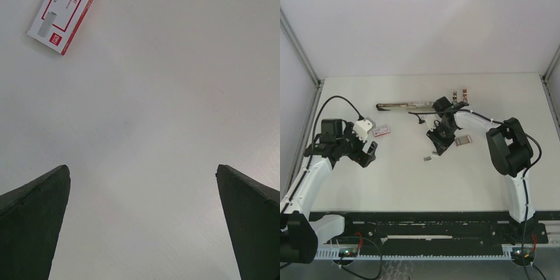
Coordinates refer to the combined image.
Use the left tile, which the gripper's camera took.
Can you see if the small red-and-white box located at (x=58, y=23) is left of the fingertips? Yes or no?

yes

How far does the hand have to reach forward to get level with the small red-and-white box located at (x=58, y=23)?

165 millimeters

